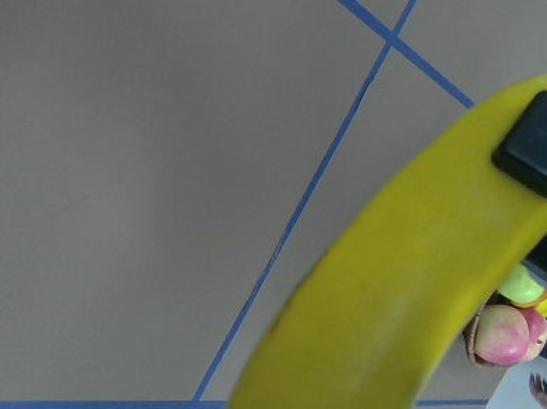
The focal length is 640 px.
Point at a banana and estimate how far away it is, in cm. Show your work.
Location: (329, 386)
Opposite edges: (346, 231), (470, 317)
Size in pixels = sqrt((470 - 346)^2 + (317 - 231)^2) = 151 px
Actual size: about 3.5 cm
Depth = focal length * actual size / size in pixels = 640 * 3.5 / 151 = 14.8 cm
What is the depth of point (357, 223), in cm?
15.9
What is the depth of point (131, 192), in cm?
47.5
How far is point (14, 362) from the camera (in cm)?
46.8
